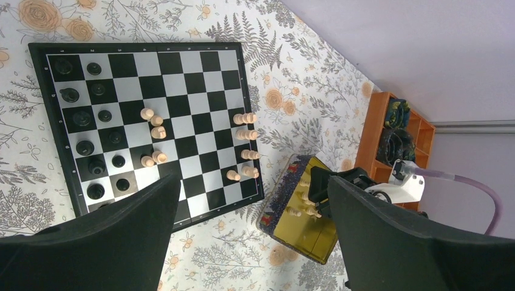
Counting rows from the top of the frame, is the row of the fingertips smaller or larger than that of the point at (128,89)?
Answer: larger
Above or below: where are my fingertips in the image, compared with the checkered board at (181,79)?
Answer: below
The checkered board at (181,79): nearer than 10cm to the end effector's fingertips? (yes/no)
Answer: no
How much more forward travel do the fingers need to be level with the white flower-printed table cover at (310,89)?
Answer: 37.1cm
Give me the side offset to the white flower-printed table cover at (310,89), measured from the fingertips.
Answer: right: 11.0cm
